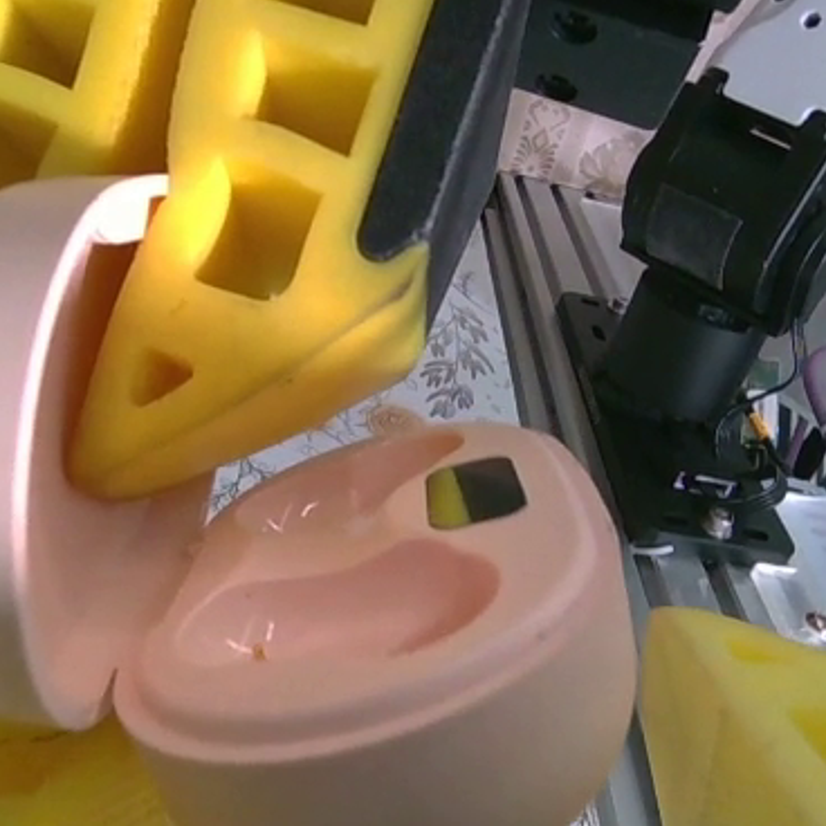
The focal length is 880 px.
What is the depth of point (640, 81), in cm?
12.3
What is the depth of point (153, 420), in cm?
7.3
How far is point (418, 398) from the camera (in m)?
0.39
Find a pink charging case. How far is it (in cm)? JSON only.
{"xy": [351, 685], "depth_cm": 6.0}
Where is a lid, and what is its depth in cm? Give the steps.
Pixel: (28, 582)
Endpoints: (49, 180), (49, 721)
Size in pixels = 721 − 180 = 541 px
Physical size ≈ 4.1 cm
Depth = focal length × physical size ÷ size in pixels = 880 × 4.1 ÷ 541 = 6.7 cm
